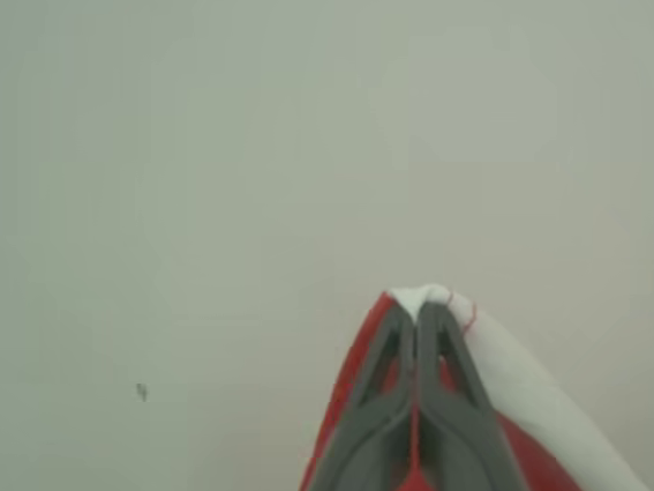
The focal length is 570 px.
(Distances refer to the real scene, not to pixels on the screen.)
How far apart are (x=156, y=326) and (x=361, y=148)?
0.12m

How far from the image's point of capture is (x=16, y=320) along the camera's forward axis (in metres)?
0.24

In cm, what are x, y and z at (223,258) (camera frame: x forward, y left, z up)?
(25.6, 4.5, -0.6)

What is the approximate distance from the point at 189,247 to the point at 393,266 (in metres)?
0.10

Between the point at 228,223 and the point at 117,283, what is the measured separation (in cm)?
5.2

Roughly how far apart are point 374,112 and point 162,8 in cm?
9.7

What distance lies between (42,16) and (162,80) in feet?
0.14

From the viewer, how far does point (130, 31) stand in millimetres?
229

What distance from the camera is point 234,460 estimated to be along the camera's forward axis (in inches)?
10.87

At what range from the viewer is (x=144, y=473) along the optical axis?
264 mm

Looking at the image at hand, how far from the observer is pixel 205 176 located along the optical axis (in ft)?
0.81

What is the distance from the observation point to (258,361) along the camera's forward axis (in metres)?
0.27

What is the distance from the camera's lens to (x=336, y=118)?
0.861ft

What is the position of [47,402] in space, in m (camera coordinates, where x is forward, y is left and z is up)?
(0.245, 0.117, -0.066)

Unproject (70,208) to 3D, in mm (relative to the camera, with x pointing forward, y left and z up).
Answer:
(235, 99, 14)

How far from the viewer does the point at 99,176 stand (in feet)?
0.77

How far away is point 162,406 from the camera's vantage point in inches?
10.25

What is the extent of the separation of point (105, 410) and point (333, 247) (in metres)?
0.12
